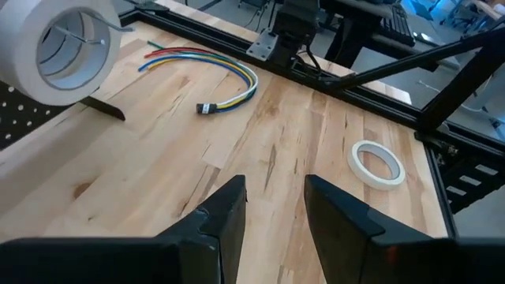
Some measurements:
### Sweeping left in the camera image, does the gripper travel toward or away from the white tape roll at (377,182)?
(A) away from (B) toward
(A) away from

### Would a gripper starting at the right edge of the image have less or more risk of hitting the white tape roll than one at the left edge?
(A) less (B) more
(B) more

